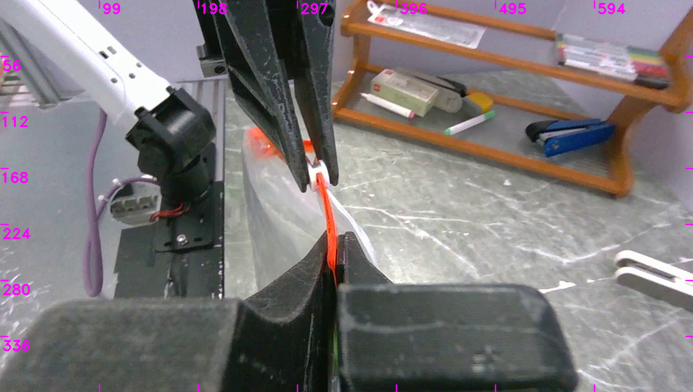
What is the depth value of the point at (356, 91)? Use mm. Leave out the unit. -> 665
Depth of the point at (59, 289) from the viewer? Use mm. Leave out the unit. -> 400
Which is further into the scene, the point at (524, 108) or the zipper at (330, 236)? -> point at (524, 108)
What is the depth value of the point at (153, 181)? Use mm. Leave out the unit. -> 507
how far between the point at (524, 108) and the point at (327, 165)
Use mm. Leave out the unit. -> 618
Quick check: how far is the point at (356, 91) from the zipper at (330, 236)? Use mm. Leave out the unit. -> 572
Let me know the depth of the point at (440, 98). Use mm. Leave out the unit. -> 643
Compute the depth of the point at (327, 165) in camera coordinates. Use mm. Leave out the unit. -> 180
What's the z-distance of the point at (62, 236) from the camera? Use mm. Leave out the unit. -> 443
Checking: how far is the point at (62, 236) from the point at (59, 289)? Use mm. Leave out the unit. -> 77
